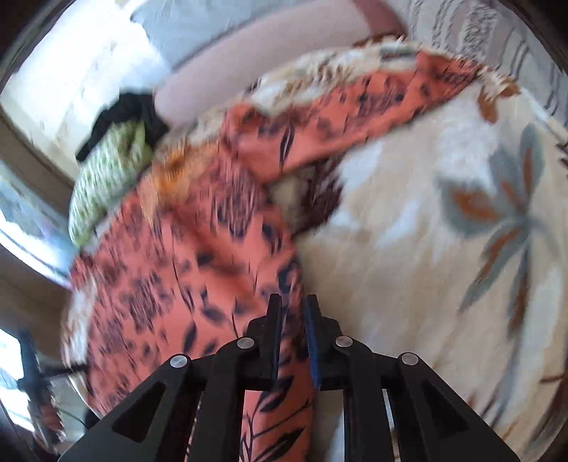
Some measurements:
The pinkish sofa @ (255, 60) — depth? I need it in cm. 38.7
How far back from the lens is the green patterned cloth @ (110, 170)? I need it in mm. 445
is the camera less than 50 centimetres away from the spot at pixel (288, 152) yes
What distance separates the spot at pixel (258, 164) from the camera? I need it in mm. 234
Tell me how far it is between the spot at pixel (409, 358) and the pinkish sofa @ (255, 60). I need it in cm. 59.2
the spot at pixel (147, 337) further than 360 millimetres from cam no
